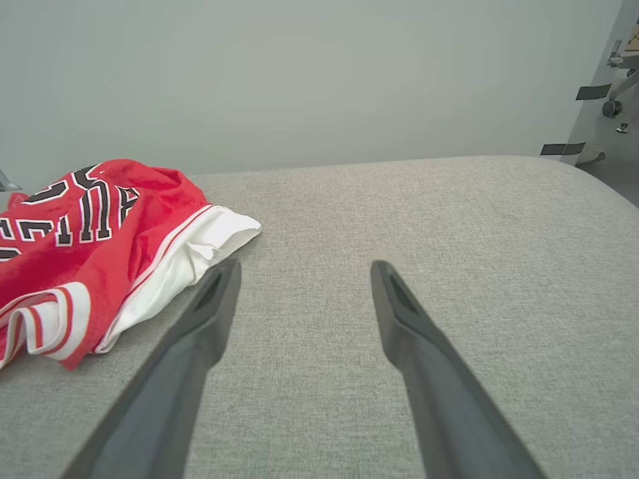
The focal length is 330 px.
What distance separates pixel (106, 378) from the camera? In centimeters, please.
19.5 centimeters.
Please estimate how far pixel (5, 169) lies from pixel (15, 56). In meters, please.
0.304 meters.
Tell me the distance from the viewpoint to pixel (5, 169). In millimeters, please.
690 millimeters.
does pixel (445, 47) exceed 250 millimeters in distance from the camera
Yes.
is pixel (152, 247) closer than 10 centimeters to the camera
No.
